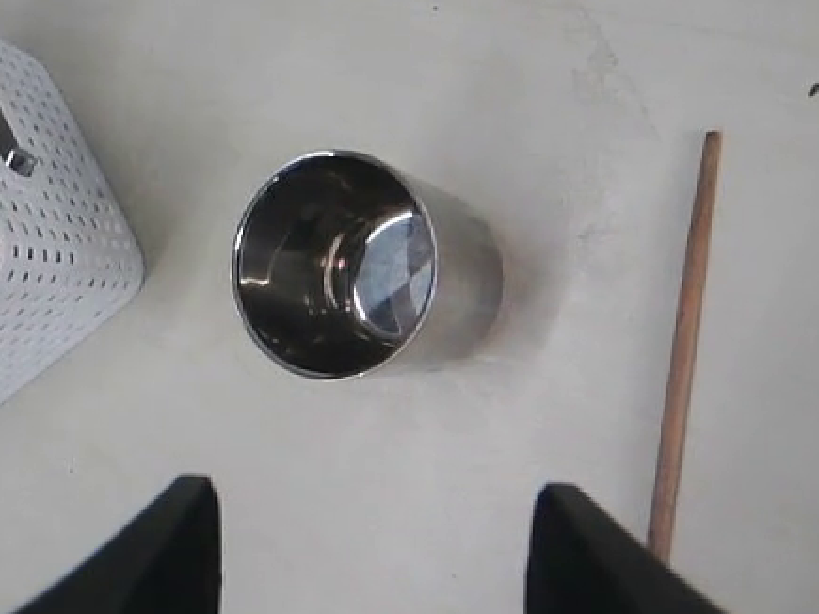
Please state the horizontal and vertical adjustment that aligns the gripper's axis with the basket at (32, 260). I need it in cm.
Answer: It's 11.3 centimeters to the left and 2.6 centimeters down in the gripper's frame.
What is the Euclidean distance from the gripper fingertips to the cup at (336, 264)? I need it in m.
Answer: 0.208 meters.
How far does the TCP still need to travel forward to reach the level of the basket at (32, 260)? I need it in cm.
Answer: About 22.2 centimeters.
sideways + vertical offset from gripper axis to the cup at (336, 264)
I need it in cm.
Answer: The in-plane displacement from the gripper axis to the cup at (336, 264) amounts to 0.4 centimeters to the left and 2.3 centimeters down.
